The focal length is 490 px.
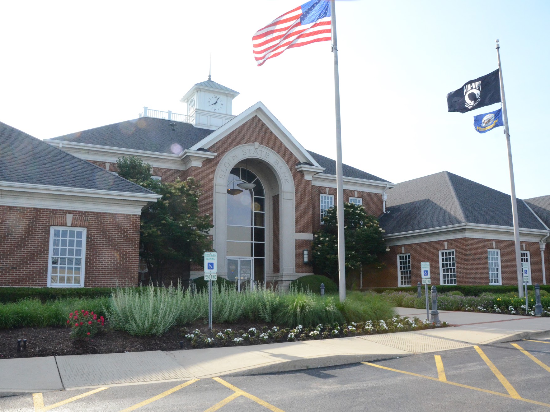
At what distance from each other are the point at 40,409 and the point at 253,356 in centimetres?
413

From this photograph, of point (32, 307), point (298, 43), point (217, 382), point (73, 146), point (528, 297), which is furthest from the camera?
point (73, 146)

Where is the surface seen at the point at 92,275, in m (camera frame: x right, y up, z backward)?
(-6.46, -2.45, -17.44)

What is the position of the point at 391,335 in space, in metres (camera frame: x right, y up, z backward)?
(2.95, -3.27, -12.47)

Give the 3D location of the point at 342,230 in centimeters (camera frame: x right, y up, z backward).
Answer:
(217, -79, -1575)

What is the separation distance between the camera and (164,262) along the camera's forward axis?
2364cm

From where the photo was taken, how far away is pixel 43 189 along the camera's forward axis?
16.7 metres

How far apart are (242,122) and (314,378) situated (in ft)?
67.7

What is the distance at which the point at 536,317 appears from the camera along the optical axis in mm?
16801

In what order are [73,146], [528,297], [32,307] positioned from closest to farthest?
[32,307], [528,297], [73,146]

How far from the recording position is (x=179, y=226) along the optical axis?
21288 mm

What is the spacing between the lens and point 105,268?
1766cm

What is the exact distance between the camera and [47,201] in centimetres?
1703

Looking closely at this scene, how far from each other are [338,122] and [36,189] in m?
10.4

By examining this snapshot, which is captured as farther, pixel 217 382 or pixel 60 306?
pixel 60 306

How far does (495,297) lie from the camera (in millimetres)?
19457

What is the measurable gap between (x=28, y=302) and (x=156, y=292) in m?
3.37

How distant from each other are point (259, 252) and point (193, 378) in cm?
2041

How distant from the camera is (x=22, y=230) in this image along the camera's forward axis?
16.7 m

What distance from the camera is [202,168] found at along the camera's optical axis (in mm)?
25585

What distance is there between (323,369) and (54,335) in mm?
5851

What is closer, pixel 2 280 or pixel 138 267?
pixel 2 280

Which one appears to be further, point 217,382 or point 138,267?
point 138,267
